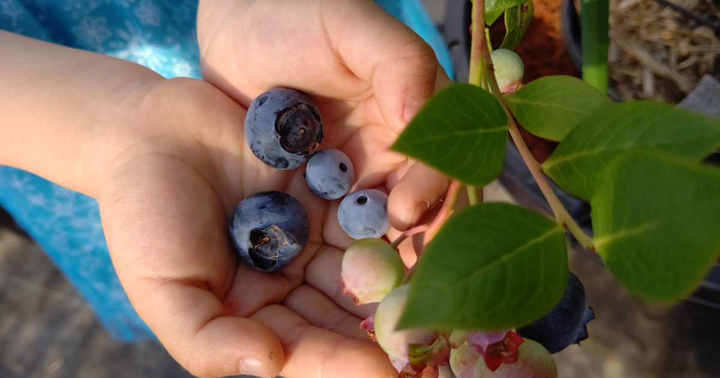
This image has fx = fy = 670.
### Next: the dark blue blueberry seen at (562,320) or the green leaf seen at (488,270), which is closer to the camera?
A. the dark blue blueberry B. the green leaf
B

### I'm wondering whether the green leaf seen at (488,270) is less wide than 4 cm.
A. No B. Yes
B

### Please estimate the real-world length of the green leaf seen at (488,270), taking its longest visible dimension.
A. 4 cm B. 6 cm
A

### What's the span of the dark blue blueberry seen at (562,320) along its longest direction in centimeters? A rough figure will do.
2 cm

